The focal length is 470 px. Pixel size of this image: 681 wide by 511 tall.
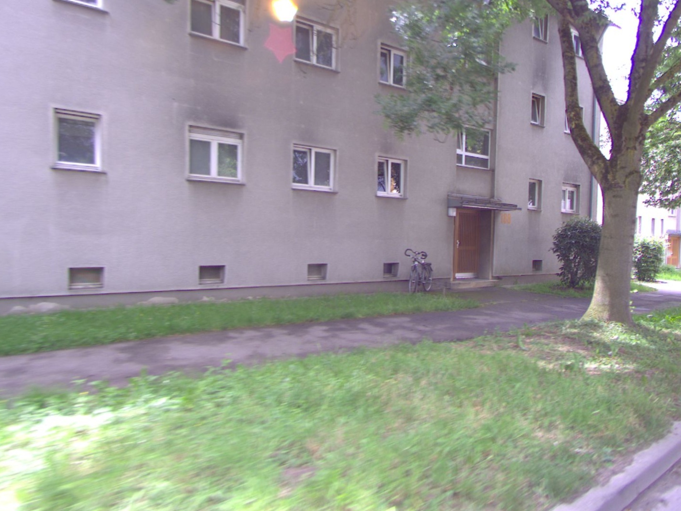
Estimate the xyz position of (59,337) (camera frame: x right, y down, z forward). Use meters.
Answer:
(-3.55, 1.00, 6.13)

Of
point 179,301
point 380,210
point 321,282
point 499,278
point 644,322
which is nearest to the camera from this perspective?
point 644,322

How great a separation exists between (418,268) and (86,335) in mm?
8074

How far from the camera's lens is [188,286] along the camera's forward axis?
9.58 metres

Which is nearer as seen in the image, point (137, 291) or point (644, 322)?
point (644, 322)

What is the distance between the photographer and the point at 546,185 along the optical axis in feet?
52.3

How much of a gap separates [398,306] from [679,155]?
11.2 meters

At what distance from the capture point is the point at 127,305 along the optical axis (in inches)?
336

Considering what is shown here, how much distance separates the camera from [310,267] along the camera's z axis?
11.3 meters

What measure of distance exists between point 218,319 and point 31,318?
2800 millimetres

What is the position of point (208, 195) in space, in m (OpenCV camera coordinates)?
(-2.67, -1.18, 9.70)

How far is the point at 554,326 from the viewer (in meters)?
7.05

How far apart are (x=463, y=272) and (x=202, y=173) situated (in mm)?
8543

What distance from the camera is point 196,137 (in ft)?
31.9

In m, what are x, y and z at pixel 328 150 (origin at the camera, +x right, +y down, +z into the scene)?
(-0.28, -2.43, 11.40)

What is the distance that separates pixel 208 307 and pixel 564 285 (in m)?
10.9

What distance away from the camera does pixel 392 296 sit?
10.6 meters

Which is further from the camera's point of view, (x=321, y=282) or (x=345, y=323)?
(x=321, y=282)

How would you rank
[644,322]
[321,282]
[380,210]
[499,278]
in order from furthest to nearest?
1. [499,278]
2. [380,210]
3. [321,282]
4. [644,322]

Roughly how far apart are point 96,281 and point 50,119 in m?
3.44

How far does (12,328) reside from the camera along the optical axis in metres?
6.65

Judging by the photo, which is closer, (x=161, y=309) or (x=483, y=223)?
(x=161, y=309)

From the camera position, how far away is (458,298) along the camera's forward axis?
1091cm
